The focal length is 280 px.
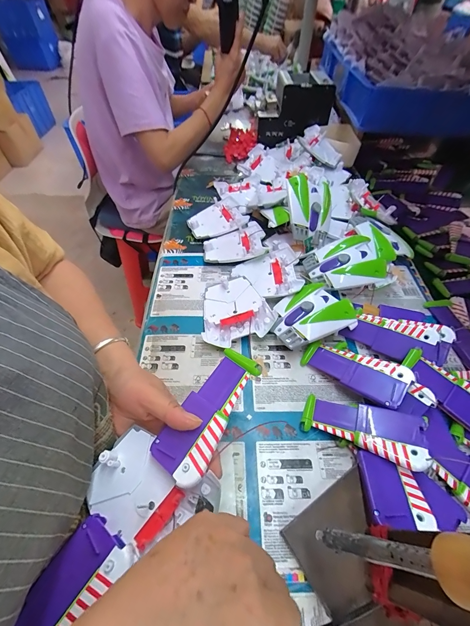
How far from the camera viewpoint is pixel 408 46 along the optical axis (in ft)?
1.96

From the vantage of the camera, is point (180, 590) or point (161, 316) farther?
point (161, 316)

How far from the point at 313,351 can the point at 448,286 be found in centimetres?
27.5

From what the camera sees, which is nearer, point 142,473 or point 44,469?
point 44,469

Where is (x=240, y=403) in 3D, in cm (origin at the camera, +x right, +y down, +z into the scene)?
(0.6, 10.8, 33.2)

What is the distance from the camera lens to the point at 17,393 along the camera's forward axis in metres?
0.17

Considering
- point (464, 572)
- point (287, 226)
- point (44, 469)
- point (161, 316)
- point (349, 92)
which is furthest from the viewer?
point (349, 92)

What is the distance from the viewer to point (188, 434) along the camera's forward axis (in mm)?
245

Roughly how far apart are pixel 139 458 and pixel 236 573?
0.15m

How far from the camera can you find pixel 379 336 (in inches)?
14.37

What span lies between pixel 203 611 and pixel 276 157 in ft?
2.49

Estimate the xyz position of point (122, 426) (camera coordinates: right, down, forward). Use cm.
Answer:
(-11.2, 11.3, 27.5)

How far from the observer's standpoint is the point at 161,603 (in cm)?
12.2

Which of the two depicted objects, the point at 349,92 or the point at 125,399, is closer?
the point at 125,399

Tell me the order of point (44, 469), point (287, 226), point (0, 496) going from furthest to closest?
point (287, 226) > point (44, 469) > point (0, 496)

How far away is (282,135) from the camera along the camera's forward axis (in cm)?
71.4

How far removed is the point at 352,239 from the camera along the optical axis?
45.7cm

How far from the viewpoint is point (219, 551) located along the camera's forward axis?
148 millimetres

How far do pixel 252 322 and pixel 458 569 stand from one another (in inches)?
11.81

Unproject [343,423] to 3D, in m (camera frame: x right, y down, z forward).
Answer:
(0.118, 0.121, 0.302)

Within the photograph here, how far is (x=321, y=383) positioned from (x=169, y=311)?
23.7cm

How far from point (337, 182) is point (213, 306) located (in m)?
0.43

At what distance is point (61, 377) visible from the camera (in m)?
0.20
